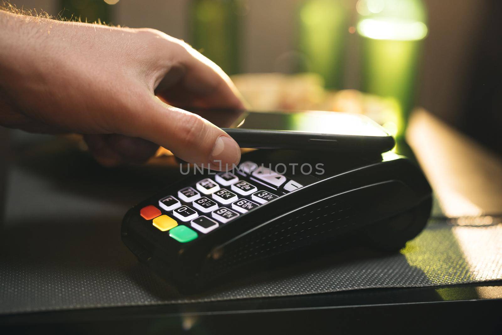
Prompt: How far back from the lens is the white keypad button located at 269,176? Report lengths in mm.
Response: 337

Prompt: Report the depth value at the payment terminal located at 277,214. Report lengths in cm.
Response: 30.9

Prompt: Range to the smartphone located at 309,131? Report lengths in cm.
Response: 33.0

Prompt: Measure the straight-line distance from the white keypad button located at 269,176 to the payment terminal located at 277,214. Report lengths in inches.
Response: 1.3

